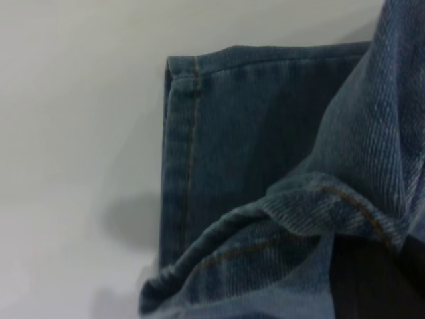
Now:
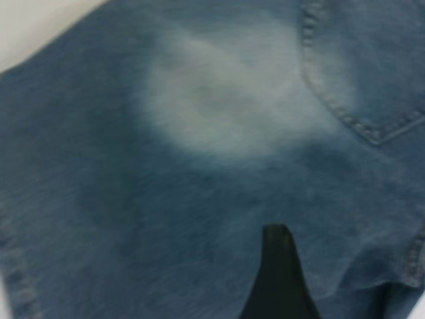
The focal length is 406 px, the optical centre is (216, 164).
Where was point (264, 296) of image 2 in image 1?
on the gripper
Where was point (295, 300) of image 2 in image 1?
on the gripper
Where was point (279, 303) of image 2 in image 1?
on the gripper
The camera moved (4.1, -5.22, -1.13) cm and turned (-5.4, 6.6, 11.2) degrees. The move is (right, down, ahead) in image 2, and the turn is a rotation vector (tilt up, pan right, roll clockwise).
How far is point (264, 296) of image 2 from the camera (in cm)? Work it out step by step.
In image 1: it moves with the camera, so can't triangulate
Depth by eye ≈ 8.8 cm
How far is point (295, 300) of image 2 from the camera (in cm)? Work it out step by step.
In image 1: it moves with the camera, so can't triangulate
Depth by eye ≈ 8.5 cm
